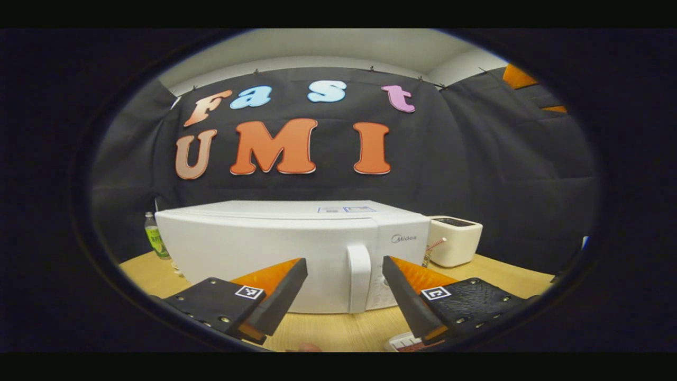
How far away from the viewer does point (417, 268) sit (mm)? roughly 110 millimetres
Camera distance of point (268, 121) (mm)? roughly 710 millimetres
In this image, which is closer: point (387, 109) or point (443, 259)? point (443, 259)
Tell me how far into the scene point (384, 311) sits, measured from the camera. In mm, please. roughly 204 millimetres
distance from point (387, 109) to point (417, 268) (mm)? roughly 925 millimetres
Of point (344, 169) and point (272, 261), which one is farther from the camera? point (344, 169)
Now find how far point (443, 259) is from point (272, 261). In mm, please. roughly 430 millimetres
